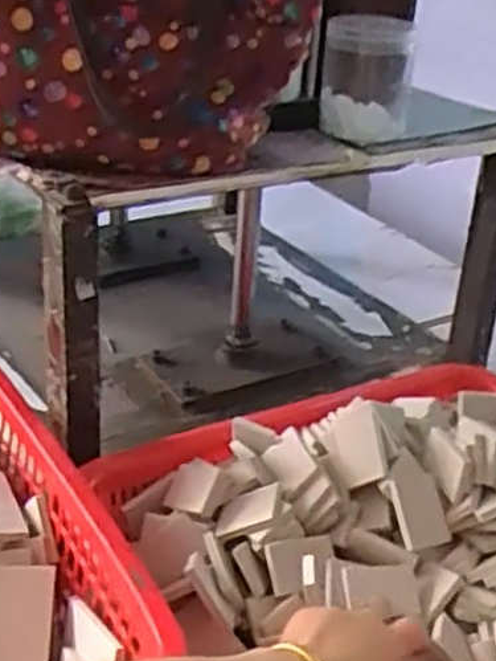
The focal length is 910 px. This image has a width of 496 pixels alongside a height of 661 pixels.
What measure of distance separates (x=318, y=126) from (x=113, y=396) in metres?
0.35

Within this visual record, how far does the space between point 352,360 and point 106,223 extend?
0.48 m

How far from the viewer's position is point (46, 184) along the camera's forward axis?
2.316ft

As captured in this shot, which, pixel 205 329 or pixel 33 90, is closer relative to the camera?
pixel 33 90

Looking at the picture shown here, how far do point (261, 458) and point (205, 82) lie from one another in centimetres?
30.5

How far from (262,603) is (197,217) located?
78.3cm

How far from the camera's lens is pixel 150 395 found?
0.96m

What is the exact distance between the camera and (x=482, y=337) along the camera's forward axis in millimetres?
1018

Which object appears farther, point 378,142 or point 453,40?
point 453,40

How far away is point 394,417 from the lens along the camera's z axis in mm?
793

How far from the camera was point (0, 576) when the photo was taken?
0.66 metres

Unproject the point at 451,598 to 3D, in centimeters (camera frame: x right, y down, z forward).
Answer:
(15.3, 20.1, 68.7)

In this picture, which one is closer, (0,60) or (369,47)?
(0,60)

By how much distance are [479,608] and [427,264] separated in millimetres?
822

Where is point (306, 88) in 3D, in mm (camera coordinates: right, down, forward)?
(56, -232, 868)

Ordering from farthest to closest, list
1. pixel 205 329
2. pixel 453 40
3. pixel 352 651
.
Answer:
1. pixel 453 40
2. pixel 205 329
3. pixel 352 651

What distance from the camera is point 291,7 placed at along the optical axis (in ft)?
2.30

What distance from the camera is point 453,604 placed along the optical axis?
26.89 inches

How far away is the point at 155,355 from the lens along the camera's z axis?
3.312 ft

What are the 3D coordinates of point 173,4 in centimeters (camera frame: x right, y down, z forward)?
(-5.7, -25.0, 69.5)

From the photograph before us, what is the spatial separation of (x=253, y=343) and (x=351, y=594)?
359 mm

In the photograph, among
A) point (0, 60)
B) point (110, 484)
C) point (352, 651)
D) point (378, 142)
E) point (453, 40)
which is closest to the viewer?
point (352, 651)

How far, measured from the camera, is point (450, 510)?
71.4 centimetres
